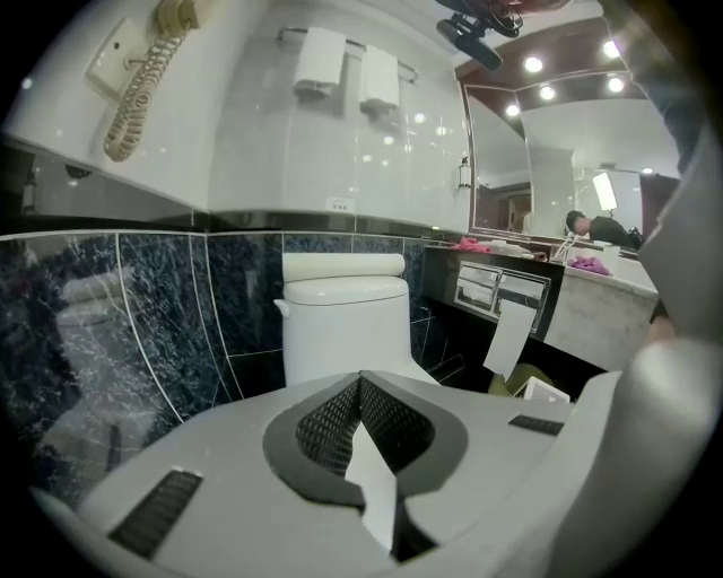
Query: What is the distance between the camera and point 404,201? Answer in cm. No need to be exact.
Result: Looks like 63 centimeters.
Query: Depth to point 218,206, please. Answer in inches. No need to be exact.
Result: Somewhere near 15 inches.
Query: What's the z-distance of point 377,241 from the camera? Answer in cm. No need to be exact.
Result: Somewhere near 62 centimeters.
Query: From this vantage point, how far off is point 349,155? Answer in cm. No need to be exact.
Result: Roughly 49 centimeters.
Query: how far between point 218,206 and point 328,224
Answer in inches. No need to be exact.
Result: Somewhere around 13 inches.
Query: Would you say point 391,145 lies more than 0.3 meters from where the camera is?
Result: yes
